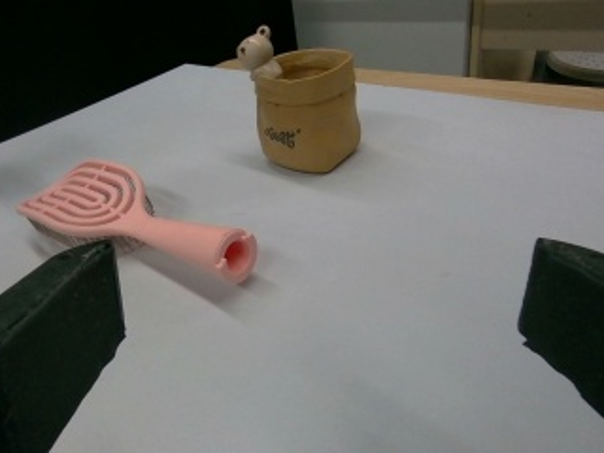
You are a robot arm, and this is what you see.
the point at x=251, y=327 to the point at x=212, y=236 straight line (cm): 5
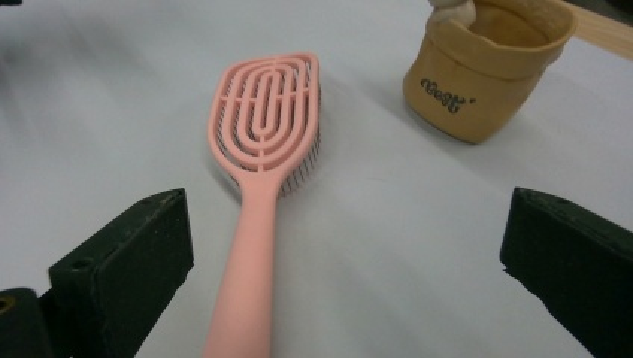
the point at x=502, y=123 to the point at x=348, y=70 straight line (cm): 13
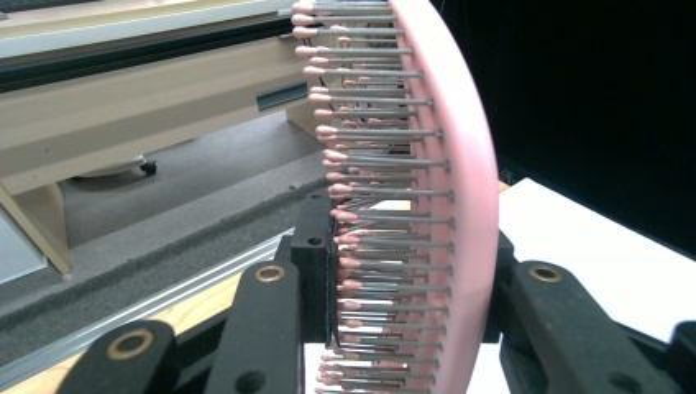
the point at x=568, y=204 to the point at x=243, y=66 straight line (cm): 111
